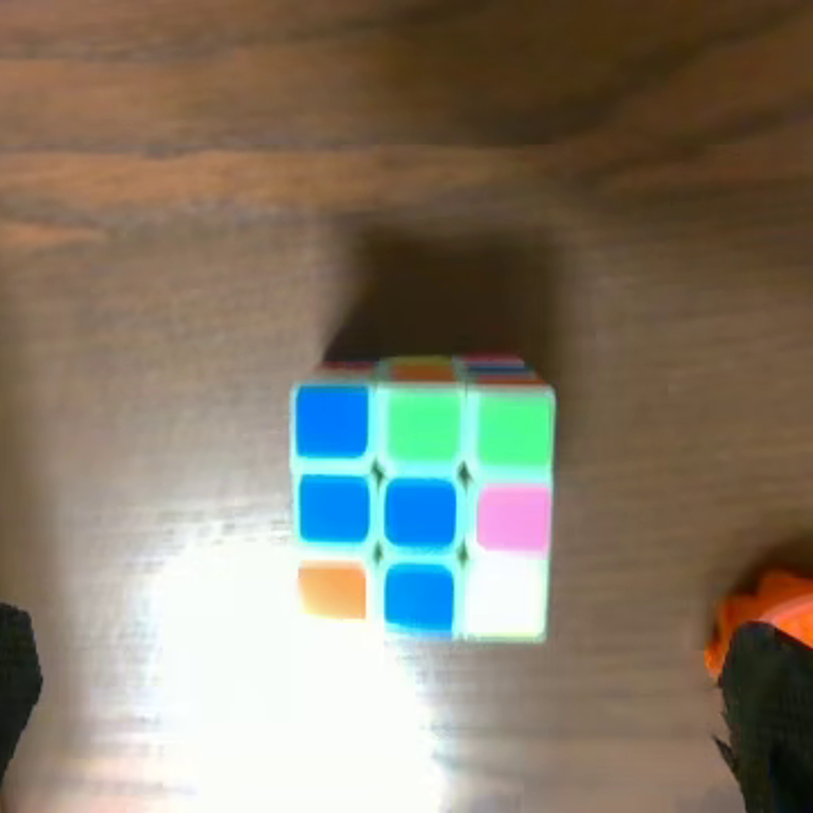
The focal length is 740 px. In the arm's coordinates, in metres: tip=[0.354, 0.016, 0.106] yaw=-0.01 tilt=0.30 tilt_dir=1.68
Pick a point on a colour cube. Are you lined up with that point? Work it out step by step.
Colour cube: at (421, 432)
Going straight down, the gripper lands at: (383, 529)
Error right in the picture ≈ 0.007 m
Error up in the picture ≈ 0.021 m
Picture right, in the arm's axes = (cos(yaw), sin(yaw)) = (cos(-0.01), sin(-0.01)) = (1.000, -0.010)
Picture up, in the arm's axes = (-sin(yaw), cos(yaw)) = (0.010, 1.000)
Move = error right * picture right + error up * picture up = 0.007 * (1.000, -0.010) + 0.021 * (0.010, 1.000) = (0.007, 0.021) m
Goal = tip + move = (0.354, 0.016) + (0.007, 0.021) = (0.361, 0.037) m
Length of the move = sqrt(0.007^2 + 0.021^2) = 0.022 m
Lined up (within 0.02 m)? 0.022 >= 0.02, so no
